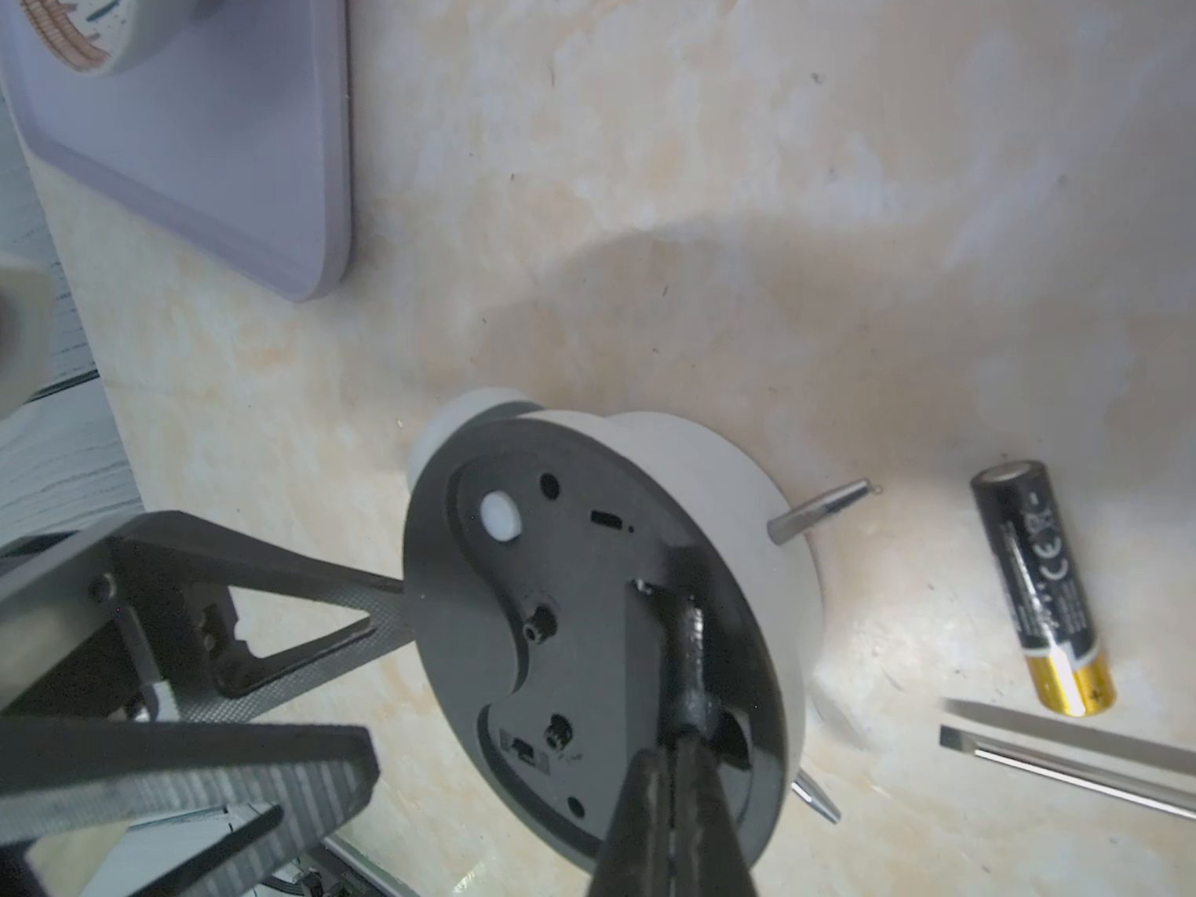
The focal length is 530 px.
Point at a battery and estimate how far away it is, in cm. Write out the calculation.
Location: (1015, 496)
Edge pixels: (1004, 463), (1083, 715)
Apparent span = sqrt((1083 - 1004)^2 + (715 - 463)^2) = 264 px
Real span: about 5.1 cm
Depth = focal length * real span / apparent span = 530 * 5.1 / 264 = 10.2 cm
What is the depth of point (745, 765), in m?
0.104
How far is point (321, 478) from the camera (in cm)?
28.8
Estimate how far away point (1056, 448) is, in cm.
10.9
